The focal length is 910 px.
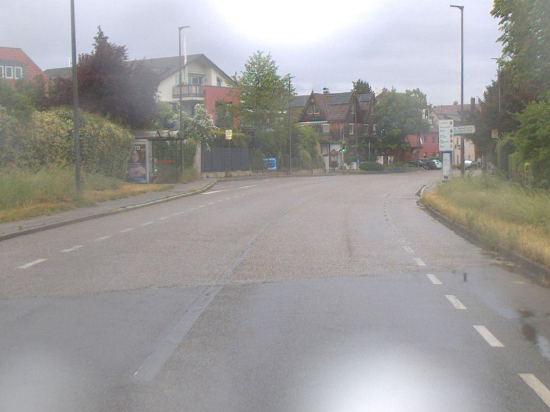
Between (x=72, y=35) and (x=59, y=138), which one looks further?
(x=59, y=138)

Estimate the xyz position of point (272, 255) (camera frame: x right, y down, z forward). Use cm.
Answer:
(-4, 76, 1471)

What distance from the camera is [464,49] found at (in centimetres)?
4064

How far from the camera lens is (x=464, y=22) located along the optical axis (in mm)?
40655

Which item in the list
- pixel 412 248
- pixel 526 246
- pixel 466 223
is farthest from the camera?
pixel 466 223

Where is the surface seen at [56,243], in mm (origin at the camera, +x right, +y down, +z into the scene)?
(-3813, 612, 16220)

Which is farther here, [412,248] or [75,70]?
[75,70]

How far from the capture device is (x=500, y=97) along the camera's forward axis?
63.3 metres

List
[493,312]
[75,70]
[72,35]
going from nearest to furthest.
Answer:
[493,312], [72,35], [75,70]

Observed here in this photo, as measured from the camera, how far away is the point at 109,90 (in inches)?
1741

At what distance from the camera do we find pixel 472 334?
825cm

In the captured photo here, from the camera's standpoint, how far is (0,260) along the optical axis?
1360 cm

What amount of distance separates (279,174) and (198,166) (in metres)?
21.1

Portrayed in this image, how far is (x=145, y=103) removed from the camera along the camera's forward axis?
155ft

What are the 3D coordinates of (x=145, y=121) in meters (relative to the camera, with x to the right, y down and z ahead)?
(-6.64, -4.13, 47.08)

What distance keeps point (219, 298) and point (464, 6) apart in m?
33.2

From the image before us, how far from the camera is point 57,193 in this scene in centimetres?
2651

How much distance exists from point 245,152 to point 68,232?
53.4 metres

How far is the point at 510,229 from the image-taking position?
16.4 m

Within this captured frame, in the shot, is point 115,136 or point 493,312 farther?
point 115,136

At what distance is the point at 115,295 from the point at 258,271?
9.26 feet

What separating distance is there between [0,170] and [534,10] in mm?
17407

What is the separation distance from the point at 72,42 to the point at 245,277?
16.2 metres
